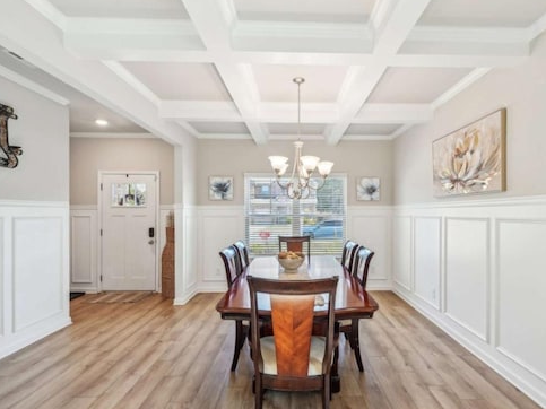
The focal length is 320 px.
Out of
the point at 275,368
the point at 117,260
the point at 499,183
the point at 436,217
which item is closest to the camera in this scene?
the point at 275,368

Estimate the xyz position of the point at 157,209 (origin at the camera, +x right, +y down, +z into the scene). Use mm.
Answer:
(-1822, 84, 5362)

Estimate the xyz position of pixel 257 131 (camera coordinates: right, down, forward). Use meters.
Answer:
(-0.20, -1.01, 4.54)

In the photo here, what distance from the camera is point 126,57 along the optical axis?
252cm

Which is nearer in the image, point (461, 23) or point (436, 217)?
point (461, 23)

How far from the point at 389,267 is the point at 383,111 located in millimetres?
2653

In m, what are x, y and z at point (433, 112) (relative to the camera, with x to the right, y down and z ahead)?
(1.95, -1.11, 3.80)

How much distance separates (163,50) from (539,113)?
2689mm

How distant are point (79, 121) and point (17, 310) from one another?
2564 millimetres

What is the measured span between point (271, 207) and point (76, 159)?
10.4 feet

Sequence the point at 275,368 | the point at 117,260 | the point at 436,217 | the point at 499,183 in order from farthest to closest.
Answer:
the point at 117,260 → the point at 436,217 → the point at 499,183 → the point at 275,368

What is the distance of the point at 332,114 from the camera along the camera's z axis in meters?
3.88

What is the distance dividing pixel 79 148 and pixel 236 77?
3.71 m

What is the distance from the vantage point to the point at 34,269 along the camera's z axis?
348 cm

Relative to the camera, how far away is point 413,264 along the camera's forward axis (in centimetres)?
439

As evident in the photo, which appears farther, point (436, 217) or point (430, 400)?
point (436, 217)

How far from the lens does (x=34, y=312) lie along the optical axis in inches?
136

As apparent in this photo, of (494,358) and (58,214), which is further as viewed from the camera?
(58,214)

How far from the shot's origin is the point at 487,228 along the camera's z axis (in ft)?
8.88

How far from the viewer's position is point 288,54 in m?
2.34

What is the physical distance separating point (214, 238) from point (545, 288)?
4.35 meters

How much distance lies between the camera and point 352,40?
7.44ft

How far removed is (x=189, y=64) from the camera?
9.61ft
